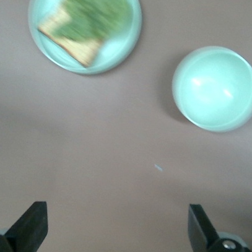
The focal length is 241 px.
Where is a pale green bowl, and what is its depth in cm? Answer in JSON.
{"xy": [217, 88], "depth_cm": 44.0}
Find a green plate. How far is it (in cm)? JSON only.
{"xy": [118, 46], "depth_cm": 45.1}
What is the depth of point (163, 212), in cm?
47.4
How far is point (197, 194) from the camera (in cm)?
46.7
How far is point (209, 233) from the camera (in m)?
0.117
